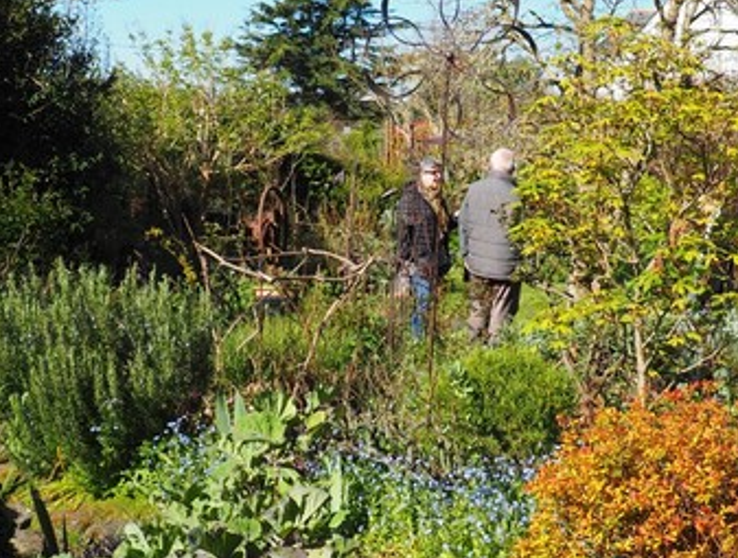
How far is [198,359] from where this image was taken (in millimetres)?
6328

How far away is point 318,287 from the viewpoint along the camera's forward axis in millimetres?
7373

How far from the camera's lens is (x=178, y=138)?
1389 centimetres

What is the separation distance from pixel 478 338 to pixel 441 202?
1277mm

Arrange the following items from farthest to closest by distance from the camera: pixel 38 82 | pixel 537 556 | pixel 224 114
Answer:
pixel 224 114 → pixel 38 82 → pixel 537 556

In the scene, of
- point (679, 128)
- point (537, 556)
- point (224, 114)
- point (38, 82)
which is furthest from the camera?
point (224, 114)

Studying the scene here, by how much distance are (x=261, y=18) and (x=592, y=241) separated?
98.8 feet

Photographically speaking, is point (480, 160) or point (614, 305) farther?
point (480, 160)

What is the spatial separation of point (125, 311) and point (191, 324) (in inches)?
13.9

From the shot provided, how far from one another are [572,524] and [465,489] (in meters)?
1.24

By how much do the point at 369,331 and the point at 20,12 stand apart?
235 inches

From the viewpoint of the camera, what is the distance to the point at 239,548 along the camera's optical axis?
297 cm

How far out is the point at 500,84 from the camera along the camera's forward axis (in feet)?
52.0

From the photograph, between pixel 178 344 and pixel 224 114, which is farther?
pixel 224 114

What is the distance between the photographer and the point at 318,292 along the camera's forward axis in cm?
751

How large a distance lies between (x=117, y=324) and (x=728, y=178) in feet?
10.6

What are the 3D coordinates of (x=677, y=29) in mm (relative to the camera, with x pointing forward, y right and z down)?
(17325, 4552, -3685)

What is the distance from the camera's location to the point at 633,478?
4028 millimetres

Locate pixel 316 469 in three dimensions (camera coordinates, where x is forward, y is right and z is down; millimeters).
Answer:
(5656, -249, 909)

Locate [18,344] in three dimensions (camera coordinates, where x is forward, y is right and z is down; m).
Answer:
(6.38, -1.83, 0.35)

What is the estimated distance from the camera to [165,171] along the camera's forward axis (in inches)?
525

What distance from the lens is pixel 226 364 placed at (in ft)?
21.2

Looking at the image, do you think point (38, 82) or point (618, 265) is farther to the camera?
point (38, 82)
